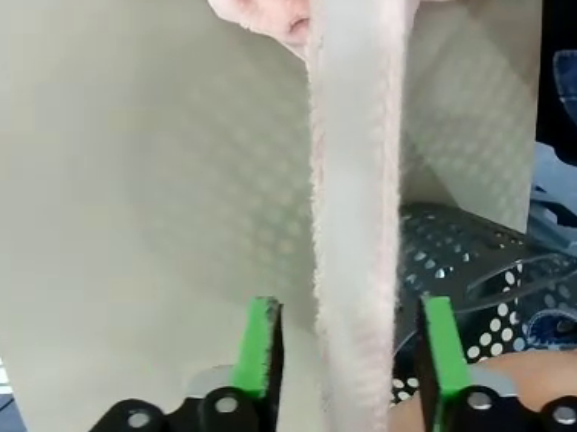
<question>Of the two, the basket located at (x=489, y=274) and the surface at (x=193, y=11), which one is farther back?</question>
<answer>That's the surface at (x=193, y=11).</answer>
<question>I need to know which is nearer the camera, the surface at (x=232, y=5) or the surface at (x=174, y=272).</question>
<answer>The surface at (x=232, y=5), I think.</answer>
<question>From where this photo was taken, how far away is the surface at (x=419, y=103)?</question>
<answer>Looks like 52.5 centimetres.</answer>
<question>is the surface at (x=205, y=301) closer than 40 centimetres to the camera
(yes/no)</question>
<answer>No.</answer>
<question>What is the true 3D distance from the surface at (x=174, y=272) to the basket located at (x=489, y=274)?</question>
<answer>roughly 30.2 centimetres</answer>
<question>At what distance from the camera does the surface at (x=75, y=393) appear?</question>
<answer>Its depth is about 54.9 centimetres.</answer>
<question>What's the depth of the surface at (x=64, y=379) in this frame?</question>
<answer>I'd estimate 54.0 centimetres.</answer>
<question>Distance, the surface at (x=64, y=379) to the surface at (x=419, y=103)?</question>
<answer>roughly 46.5 centimetres</answer>
